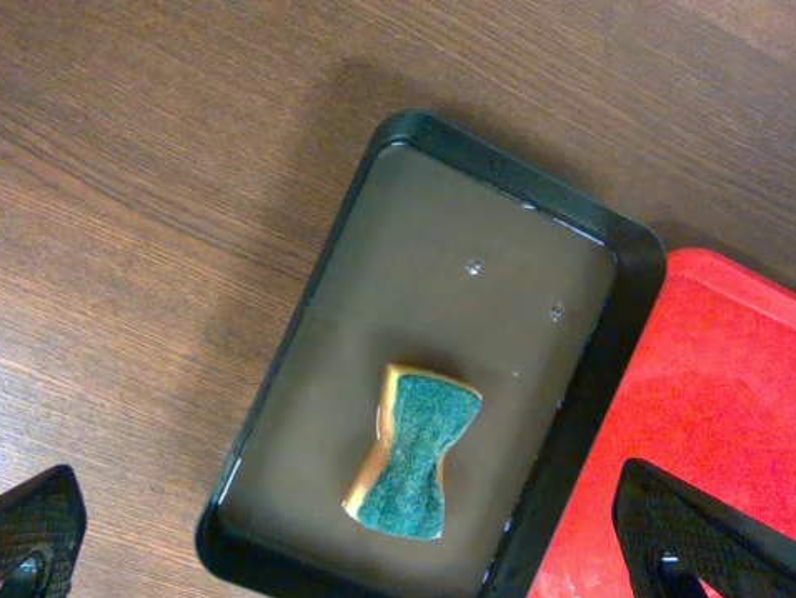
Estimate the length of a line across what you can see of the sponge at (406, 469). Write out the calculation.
Physical size ≈ 9.4 cm
Edges: (387, 534), (437, 373)
Apparent size = √((437 − 387)² + (534 − 373)²) = 169 px
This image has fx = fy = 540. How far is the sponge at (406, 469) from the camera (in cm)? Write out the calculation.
Depth = focal length × physical size ÷ apparent size = 540 × 9.4 ÷ 169 = 30.0 cm
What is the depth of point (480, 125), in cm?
33.6
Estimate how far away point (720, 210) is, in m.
0.36
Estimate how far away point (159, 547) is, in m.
0.31
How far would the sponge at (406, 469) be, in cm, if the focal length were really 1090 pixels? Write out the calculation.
Depth = focal length × physical size ÷ apparent size = 1090 × 9.4 ÷ 169 = 60.6 cm
